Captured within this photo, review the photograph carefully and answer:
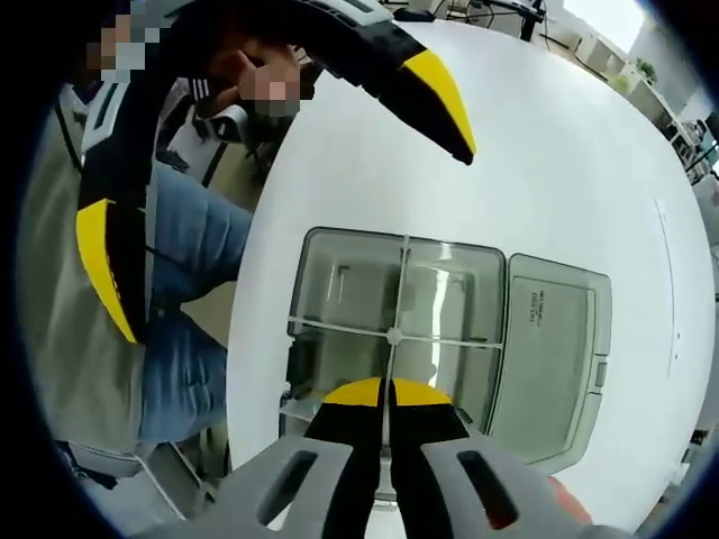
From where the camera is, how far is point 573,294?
138mm

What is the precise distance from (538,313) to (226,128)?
1.14m

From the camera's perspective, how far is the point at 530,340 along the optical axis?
0.443 feet

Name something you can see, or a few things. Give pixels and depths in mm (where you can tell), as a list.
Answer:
- fixture box (392, 337): 113 mm
- thin clear divider (392, 359)
- white table (563, 146): 193 mm

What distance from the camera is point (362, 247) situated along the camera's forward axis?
15.6 cm

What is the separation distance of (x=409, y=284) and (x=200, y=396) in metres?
0.35

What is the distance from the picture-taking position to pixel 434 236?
0.18m

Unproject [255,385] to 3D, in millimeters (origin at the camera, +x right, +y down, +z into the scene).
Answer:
(-99, 91, 158)

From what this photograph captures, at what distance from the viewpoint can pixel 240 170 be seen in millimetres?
1011

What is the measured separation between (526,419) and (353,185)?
0.776 feet

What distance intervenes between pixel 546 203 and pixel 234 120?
803 millimetres

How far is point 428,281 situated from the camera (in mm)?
168

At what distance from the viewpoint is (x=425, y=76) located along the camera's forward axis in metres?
0.06

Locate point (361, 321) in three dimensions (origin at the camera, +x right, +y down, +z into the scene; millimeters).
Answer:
(-12, 34, 165)

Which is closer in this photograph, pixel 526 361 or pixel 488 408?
pixel 488 408

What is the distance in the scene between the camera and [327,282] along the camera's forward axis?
17.3 centimetres

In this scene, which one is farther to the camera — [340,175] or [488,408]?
[340,175]

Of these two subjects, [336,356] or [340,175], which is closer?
[336,356]
